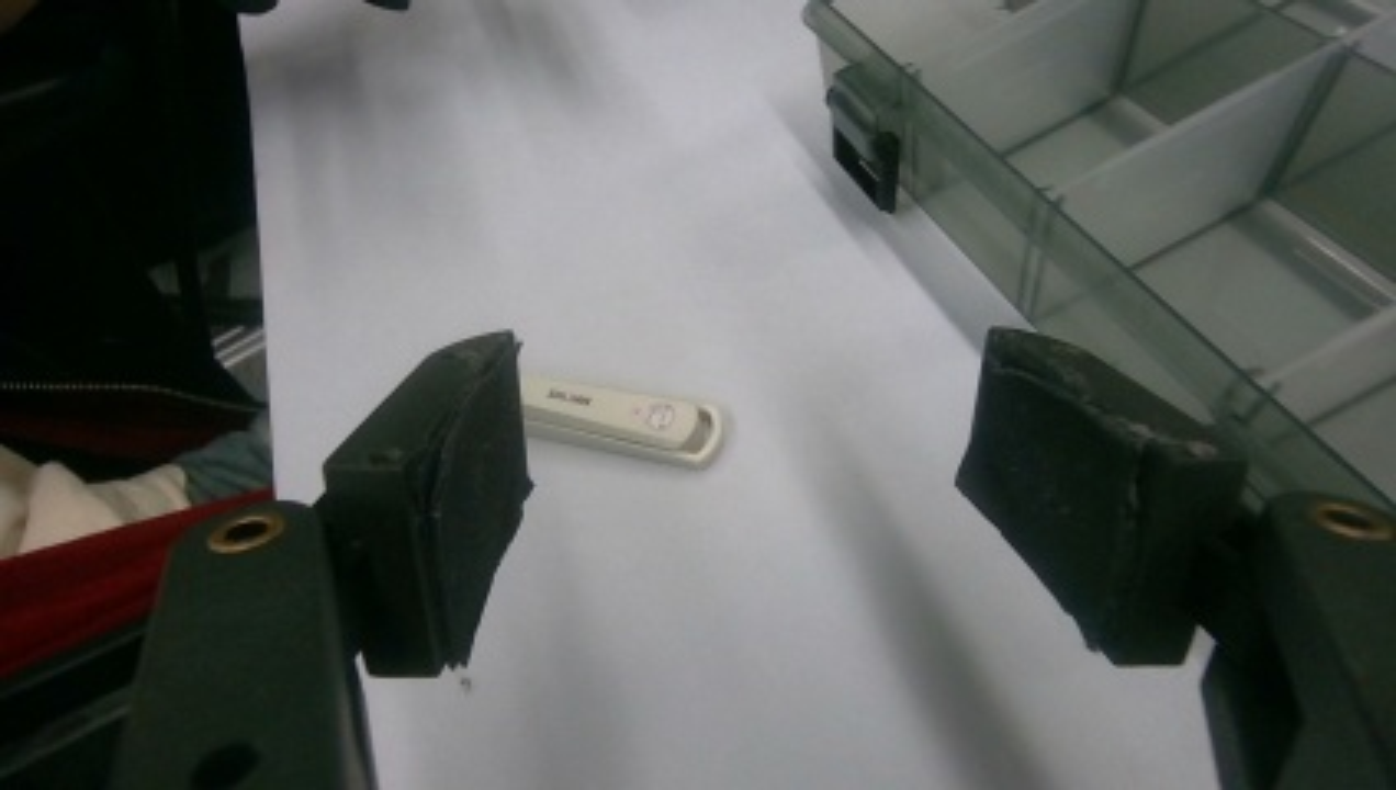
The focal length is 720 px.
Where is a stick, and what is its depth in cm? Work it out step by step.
Location: (637, 422)
Edges: (615, 448), (624, 393)
Apparent size = √((624 − 615)² + (448 − 393)²) = 56 px
Actual size ≈ 1.4 cm
Depth = focal length × actual size / apparent size = 720 × 1.4 / 56 = 18.0 cm
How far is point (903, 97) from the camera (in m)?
0.16
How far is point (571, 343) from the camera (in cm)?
20.4
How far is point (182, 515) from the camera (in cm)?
24.9
